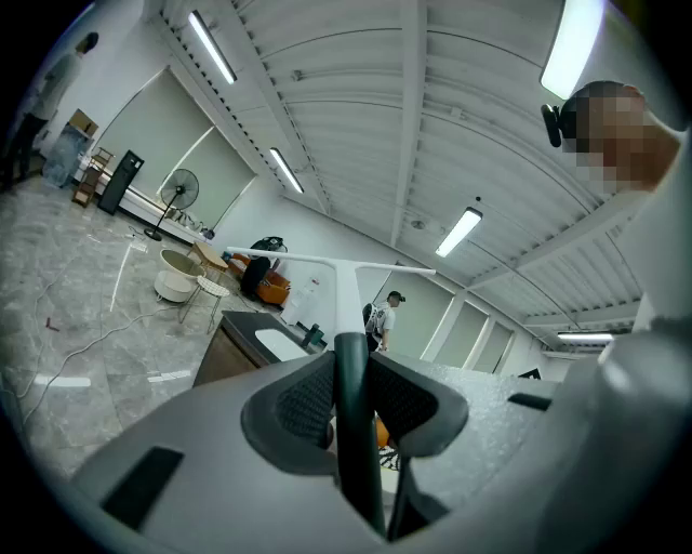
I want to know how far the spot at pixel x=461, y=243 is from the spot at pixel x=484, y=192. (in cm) About 107.7 cm, straight-line.
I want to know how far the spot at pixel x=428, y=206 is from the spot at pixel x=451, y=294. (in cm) About 217.4 cm, straight-line.
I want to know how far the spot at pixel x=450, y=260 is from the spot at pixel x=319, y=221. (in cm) About 315.3 cm, straight-line.
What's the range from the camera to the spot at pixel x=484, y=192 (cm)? I'd estimate 127.0 cm.
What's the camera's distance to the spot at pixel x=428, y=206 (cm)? About 200.2 cm.
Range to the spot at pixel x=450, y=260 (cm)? Somewhere near 279.4 cm.
